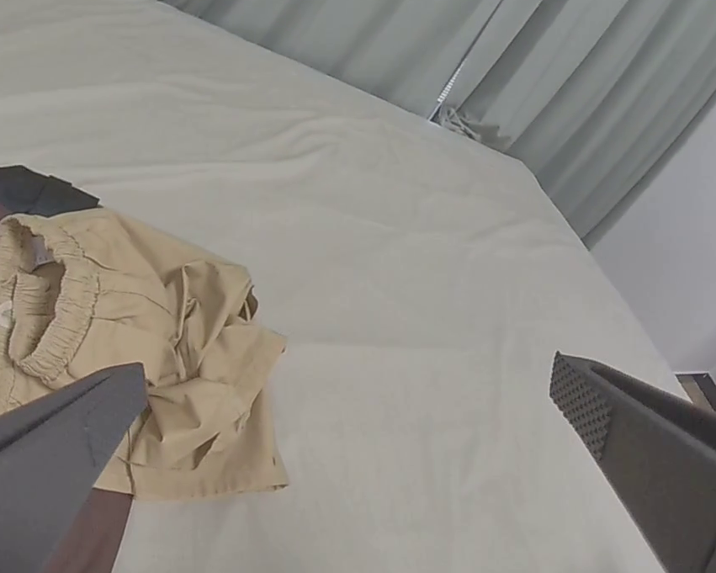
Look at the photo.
Question: What's the camera's distance to the surface at column 337, row 387? Round it.
Answer: 55 cm.

Question: Work out how far the surface at column 268, row 503 is from the camera's viewpoint. Round it.
Answer: 42 cm.

Question: Would you say the surface at column 642, row 217 is behind the surface at column 316, row 423, depth-wise, from the camera's view? Write 1 for yes and 0 for no.
Answer: 1

Question: Distance between the surface at column 337, row 387 and the surface at column 373, row 379 please
Round it.
Answer: 6 cm.

Question: What is the distance between the camera and the surface at column 326, row 376? Round it.
Answer: 55 cm.

Question: Does the surface at column 373, row 379 or the surface at column 644, row 206 sit farther from the camera?
Answer: The surface at column 644, row 206.

Question: Find the real distance, not the image one, between the surface at column 644, row 206 and the surface at column 268, row 503. Round it.
Answer: 230 cm.

Question: What is the direct line distance between the surface at column 316, row 423 and the surface at column 642, row 217? Round it.
Answer: 220 cm.

